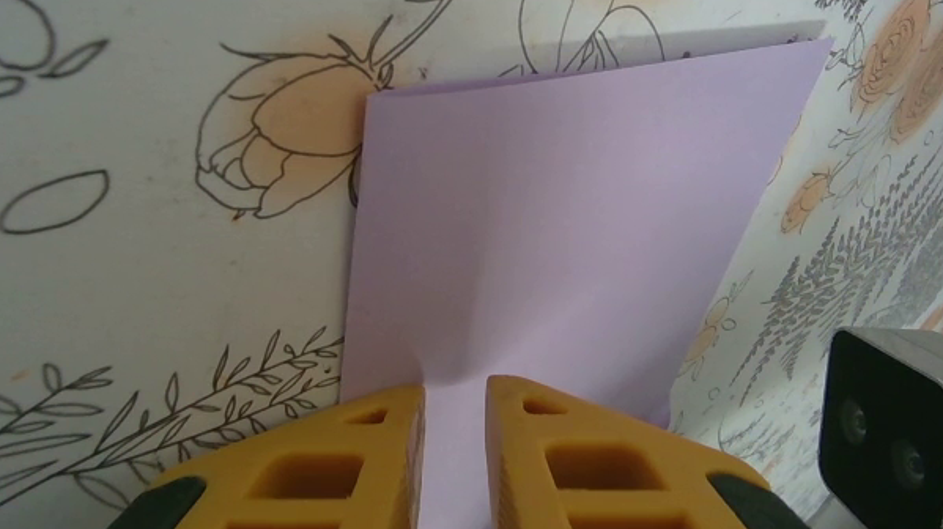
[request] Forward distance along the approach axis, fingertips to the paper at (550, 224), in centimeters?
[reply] ~0.9cm.
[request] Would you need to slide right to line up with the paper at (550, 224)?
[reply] Yep.
